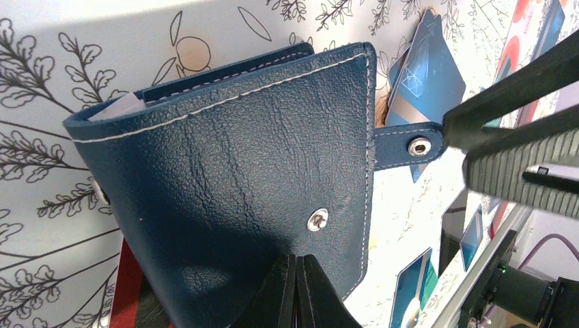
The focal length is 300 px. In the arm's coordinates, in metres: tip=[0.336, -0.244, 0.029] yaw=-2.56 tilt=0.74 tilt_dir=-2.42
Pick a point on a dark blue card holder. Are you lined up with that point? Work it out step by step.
Dark blue card holder: pixel (252, 148)
Spot straight below the gripper: (257, 241)
Error right in the picture ~ -0.013 m
Error up in the picture ~ 0.043 m
Picture right, in the arm's axes = (cos(yaw), sin(yaw)) = (cos(-2.56), sin(-2.56)) = (-0.836, -0.549)
Picture up, in the arm's axes = (-sin(yaw), cos(yaw)) = (0.549, -0.836)
Move = error right * picture right + error up * picture up = -0.013 * (-0.836, -0.549) + 0.043 * (0.549, -0.836) = (0.034, -0.029) m
New position = tip + move = (0.336, -0.244) + (0.034, -0.029) = (0.370, -0.273) m
Distance to move = sqrt(0.034**2 + (-0.029)**2) = 0.045 m
Lined up (within 0.02 m)? 0.045 >= 0.02, so no
